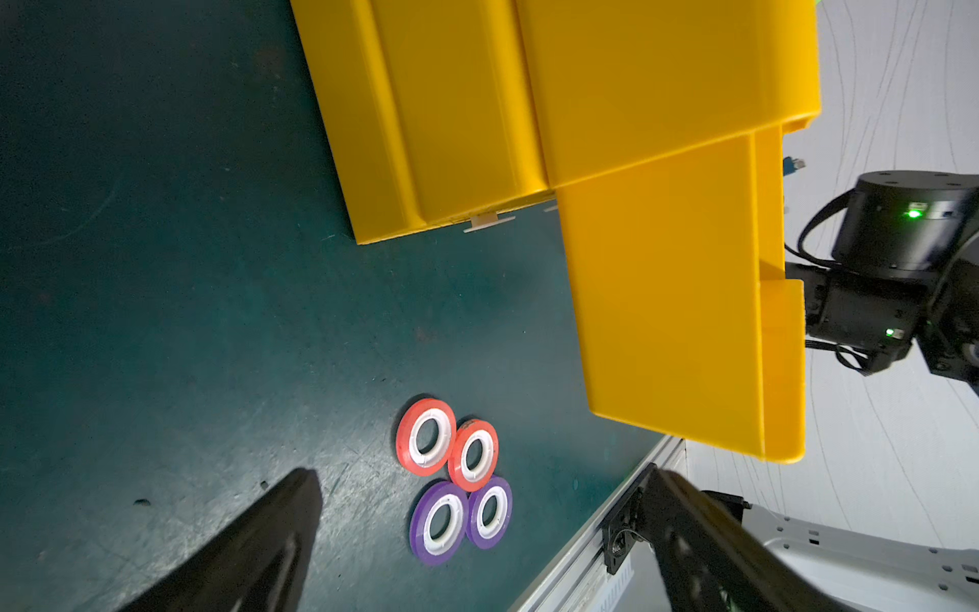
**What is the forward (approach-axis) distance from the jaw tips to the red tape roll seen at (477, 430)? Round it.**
15 cm.

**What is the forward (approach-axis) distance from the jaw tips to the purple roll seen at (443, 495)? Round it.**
11 cm.

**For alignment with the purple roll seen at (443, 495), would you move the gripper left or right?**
Left.

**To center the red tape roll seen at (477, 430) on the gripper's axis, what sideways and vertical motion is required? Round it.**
Left 1 cm and down 14 cm.

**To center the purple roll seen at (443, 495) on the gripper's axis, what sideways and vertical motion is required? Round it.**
Left 3 cm and down 16 cm.

